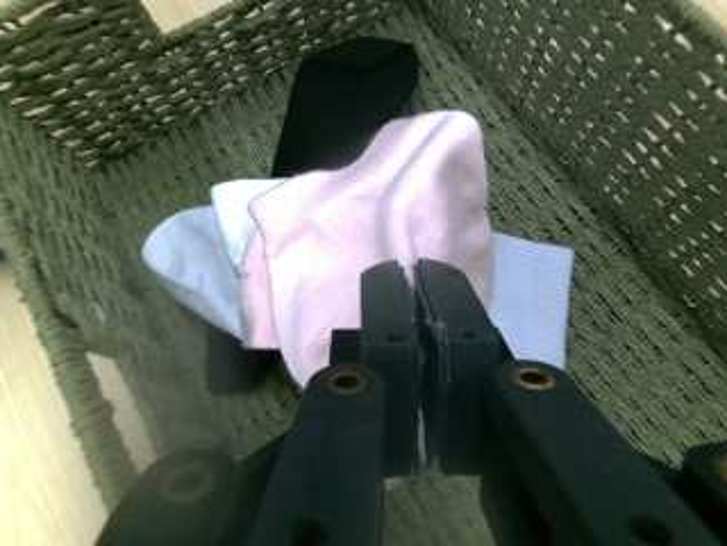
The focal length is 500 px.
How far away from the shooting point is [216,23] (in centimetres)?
26.8

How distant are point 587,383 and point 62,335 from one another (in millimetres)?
234

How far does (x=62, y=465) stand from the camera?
26.5cm

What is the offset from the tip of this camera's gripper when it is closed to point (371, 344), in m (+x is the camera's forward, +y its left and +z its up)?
(-0.032, 0.008, -0.005)

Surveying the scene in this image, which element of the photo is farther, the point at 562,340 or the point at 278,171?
the point at 278,171

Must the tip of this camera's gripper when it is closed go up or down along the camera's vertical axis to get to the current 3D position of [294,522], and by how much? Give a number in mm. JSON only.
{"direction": "down", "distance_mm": 18}

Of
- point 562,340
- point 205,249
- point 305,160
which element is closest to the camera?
point 562,340

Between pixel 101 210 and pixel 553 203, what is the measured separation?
0.862ft

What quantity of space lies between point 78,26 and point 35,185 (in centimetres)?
7.8

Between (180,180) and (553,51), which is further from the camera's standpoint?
(180,180)

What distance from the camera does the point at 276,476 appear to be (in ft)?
0.178

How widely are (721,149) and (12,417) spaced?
373 mm

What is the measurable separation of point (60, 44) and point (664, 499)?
11.18 inches

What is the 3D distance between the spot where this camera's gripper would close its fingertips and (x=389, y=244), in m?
0.027

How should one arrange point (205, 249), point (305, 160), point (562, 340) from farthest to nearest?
point (305, 160)
point (205, 249)
point (562, 340)

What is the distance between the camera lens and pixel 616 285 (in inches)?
10.40

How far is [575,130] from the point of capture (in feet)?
0.877

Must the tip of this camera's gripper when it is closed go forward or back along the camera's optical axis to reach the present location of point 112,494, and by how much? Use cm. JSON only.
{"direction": "forward", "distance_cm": 3.2}

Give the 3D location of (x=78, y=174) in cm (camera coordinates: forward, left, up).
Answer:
(28.5, 16.5, 5.7)

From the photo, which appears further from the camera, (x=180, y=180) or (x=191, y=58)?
(x=180, y=180)

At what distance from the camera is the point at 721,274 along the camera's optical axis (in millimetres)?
232

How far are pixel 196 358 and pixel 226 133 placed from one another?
0.467 ft

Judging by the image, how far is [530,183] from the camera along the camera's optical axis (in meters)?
0.286

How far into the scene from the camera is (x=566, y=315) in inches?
9.82

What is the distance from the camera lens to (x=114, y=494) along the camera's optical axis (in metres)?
0.144

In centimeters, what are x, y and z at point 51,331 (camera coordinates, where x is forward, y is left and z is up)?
(16.3, 10.3, -1.9)

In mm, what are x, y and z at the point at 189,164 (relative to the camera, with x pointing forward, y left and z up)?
(308, 108, 67)
